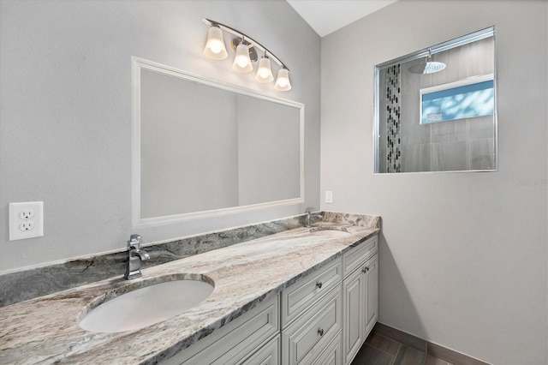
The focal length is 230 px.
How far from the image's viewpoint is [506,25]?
1.38 meters

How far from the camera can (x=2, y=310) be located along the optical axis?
719mm

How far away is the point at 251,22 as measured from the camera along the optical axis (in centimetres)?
154

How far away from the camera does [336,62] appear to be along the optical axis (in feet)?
6.89

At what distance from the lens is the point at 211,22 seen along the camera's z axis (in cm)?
128

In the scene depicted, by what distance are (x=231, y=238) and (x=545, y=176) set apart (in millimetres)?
1800

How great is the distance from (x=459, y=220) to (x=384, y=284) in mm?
738

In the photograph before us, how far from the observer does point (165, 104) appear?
1.17 metres

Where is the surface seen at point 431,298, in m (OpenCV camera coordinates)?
(1.12, 0.82, 1.64)

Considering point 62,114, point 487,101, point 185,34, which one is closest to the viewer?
point 62,114

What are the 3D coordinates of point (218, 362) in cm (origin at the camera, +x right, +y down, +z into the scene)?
(-17, 54, 70)

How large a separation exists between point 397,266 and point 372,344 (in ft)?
2.02

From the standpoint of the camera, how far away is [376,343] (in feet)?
5.79

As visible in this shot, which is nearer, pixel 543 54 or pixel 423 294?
pixel 543 54

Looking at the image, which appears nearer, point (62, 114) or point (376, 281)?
point (62, 114)

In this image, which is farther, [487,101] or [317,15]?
[317,15]

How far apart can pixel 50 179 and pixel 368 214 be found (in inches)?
76.6

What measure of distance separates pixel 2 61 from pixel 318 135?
6.32 feet

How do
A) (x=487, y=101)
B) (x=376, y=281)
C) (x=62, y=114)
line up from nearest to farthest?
(x=62, y=114) → (x=487, y=101) → (x=376, y=281)

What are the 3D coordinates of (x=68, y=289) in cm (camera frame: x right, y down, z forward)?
(-76, 39, 85)

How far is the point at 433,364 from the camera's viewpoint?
1547mm

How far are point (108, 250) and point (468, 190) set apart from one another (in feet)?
6.67

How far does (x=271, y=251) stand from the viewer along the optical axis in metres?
1.31
